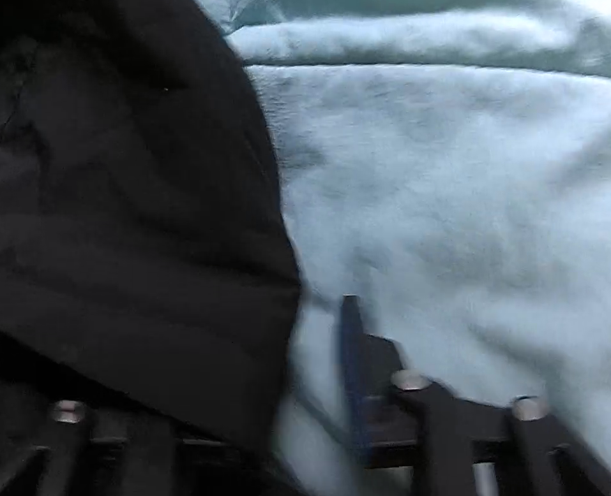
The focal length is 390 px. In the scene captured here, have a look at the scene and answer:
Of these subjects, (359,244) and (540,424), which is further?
(359,244)

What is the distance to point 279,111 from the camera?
0.434ft

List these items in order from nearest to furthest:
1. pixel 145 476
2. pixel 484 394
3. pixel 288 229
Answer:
pixel 145 476 → pixel 484 394 → pixel 288 229

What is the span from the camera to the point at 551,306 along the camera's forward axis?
104mm

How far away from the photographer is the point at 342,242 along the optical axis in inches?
4.77

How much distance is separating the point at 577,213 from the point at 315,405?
104mm

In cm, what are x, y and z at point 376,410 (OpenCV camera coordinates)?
(1.5, 3.6, 8.0)

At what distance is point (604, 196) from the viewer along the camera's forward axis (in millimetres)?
105

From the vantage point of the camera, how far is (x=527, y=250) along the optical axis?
10.8 cm

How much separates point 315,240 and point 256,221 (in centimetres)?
2.0

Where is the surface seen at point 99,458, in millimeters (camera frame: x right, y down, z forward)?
(-45, 49, 70)

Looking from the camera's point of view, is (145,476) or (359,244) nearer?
(145,476)

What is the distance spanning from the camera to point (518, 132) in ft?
0.374

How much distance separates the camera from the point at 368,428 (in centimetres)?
7.5

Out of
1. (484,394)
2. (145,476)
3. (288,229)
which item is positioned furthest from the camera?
(288,229)

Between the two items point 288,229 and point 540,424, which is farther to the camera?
point 288,229

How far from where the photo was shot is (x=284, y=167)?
0.129 meters

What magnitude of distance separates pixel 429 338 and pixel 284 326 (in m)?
0.043

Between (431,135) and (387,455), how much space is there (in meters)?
0.096

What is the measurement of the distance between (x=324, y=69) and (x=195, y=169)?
5.9 cm

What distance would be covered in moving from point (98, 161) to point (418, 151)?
11.2cm

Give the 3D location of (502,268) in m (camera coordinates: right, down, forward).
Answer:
(0.060, 0.007, 0.109)

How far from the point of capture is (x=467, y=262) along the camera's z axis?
0.112 meters
